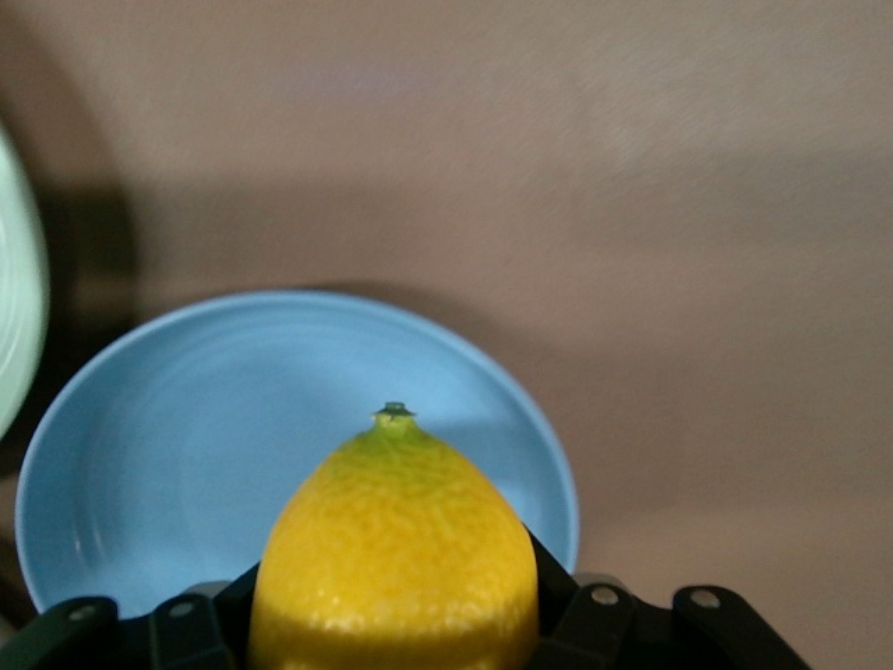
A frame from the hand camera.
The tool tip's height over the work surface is fifty millimetres.
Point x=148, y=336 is twenty-seven millimetres above the work surface.
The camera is one hundred eighty-eight millimetres above the work surface.
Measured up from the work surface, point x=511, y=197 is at zero millimetres.
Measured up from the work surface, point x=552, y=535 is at twenty millimetres.
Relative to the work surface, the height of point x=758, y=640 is one hundred twenty-one millimetres.
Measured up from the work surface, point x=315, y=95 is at zero millimetres.
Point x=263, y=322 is sixteen millimetres above the work surface.
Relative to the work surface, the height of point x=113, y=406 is seventeen millimetres.
